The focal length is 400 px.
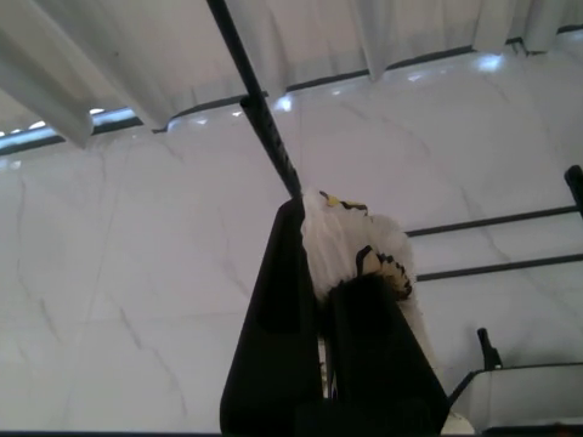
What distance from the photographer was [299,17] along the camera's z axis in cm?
138.4

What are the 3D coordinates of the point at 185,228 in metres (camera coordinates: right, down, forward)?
(-0.398, 0.040, 1.462)

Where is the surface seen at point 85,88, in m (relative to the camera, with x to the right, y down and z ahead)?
(-0.884, -0.561, 1.648)

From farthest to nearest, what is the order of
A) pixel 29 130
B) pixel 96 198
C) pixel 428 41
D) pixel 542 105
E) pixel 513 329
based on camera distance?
pixel 29 130, pixel 96 198, pixel 428 41, pixel 542 105, pixel 513 329

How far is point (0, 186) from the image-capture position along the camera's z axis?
1.872 meters

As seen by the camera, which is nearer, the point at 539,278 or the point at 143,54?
the point at 539,278

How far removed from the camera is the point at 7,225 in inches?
68.15

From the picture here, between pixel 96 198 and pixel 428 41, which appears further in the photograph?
pixel 96 198

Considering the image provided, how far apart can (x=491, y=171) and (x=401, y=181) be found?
272 mm

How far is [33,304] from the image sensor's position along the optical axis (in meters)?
1.487

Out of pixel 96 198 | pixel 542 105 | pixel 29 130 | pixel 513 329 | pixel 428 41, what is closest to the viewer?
pixel 513 329

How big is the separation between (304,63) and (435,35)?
487 millimetres

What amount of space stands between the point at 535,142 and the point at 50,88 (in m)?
1.835

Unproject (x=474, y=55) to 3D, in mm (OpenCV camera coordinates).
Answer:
(672, -601, 1468)

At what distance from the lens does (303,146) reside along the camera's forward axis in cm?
149.9

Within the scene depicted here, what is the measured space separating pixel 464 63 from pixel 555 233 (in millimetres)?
716

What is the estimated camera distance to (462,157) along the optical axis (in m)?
1.306

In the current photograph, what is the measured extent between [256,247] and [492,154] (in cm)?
82.1

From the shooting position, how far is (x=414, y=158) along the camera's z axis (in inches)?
53.15

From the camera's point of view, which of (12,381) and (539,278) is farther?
(12,381)

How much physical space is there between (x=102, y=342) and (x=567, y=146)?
5.378 feet

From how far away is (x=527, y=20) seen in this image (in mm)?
1350

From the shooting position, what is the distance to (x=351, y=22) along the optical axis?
4.579 feet
